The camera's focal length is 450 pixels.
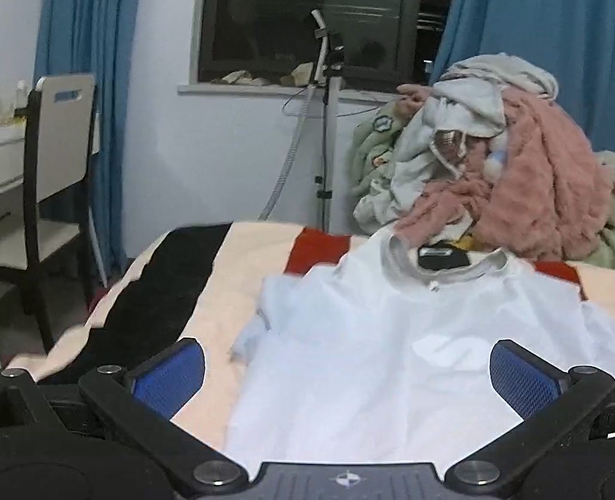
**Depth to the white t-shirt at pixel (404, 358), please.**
I'd say 1.6 ft.

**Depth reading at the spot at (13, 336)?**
Maybe 4.6 ft.

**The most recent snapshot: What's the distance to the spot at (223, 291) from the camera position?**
It's about 1.9 ft away.

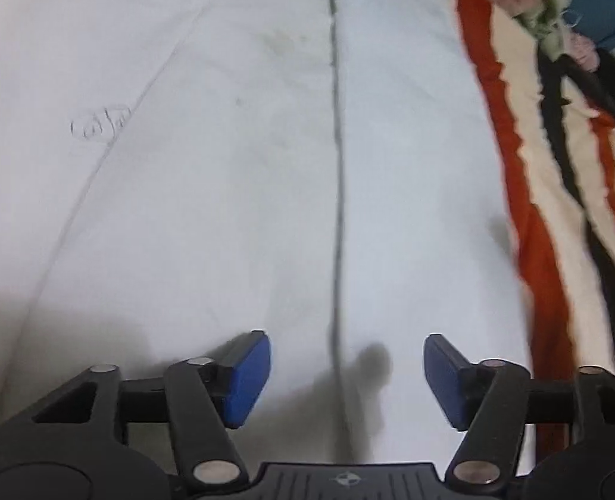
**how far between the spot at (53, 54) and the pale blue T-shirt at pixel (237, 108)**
Straight line: 0.3 ft.

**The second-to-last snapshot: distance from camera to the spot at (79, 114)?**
About 3.9 ft from the camera.

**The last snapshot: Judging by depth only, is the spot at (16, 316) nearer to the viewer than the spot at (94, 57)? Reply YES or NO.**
YES

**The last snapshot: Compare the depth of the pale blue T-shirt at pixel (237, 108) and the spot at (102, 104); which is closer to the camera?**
The spot at (102, 104) is nearer.

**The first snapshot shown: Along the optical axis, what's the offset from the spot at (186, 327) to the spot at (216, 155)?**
Approximately 4.4 ft.

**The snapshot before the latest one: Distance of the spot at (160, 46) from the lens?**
Estimated at 5.5 ft.

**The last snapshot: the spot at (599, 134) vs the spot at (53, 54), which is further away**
Farther: the spot at (599, 134)

